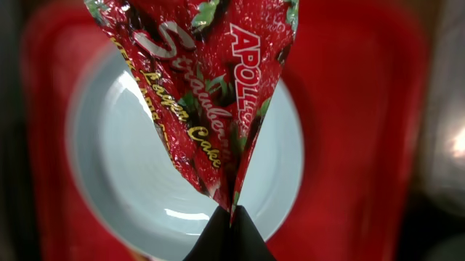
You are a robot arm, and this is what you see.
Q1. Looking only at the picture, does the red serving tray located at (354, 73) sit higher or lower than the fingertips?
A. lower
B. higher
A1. B

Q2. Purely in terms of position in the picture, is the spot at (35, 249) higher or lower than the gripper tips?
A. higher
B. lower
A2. B

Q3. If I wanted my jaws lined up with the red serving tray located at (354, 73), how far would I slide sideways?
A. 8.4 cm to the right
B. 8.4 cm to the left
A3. A

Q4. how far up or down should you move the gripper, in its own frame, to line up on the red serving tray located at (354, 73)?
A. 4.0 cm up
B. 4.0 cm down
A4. A

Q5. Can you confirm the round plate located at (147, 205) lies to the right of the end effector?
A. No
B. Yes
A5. A

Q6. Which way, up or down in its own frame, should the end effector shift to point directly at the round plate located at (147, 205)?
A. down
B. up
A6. A

